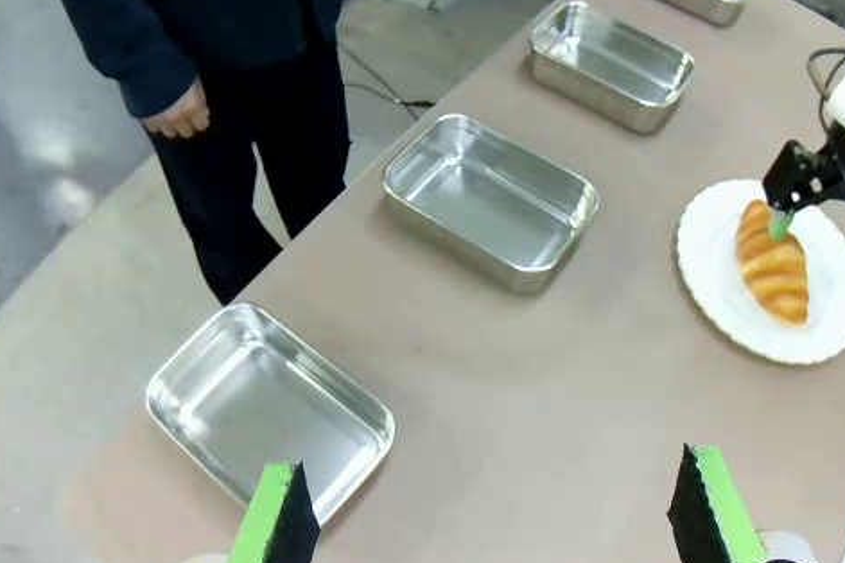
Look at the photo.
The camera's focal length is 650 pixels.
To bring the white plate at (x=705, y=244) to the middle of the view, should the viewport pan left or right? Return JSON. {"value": "right"}
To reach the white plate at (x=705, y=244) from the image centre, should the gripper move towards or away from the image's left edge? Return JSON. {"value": "away from"}
